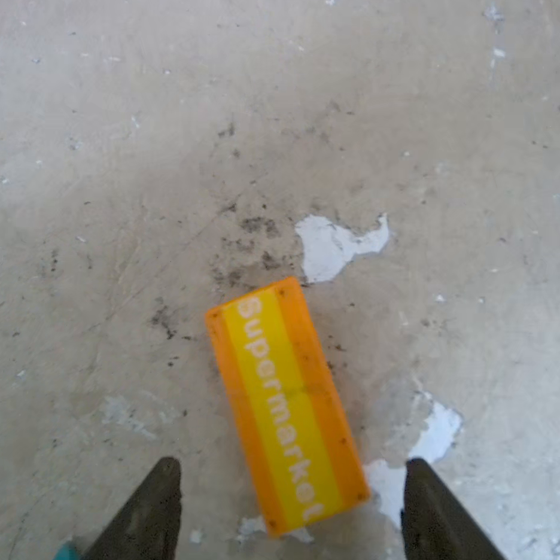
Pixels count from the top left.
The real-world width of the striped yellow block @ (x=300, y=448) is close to 28 millimetres.
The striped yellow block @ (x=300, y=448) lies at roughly 105 millimetres from the camera.
